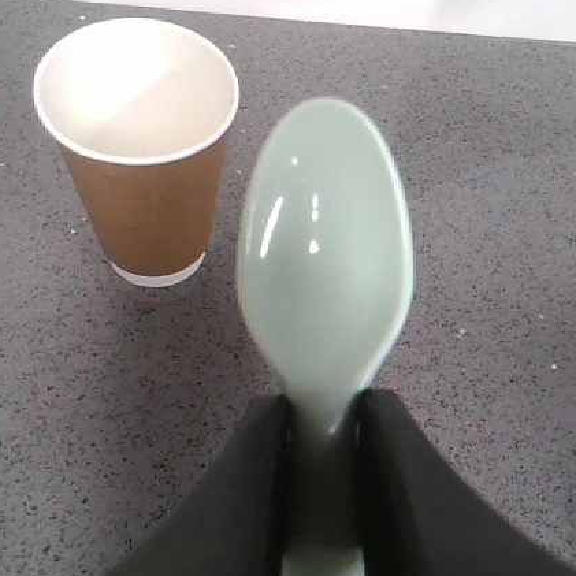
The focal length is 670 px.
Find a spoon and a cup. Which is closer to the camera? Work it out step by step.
Spoon: at (323, 242), depth ≈ 12.4 cm
Cup: at (141, 162), depth ≈ 28.2 cm
Compare the depths: 12.4 < 28.2
Answer: spoon
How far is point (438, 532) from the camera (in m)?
0.075
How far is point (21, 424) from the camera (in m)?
0.348
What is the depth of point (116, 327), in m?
0.383
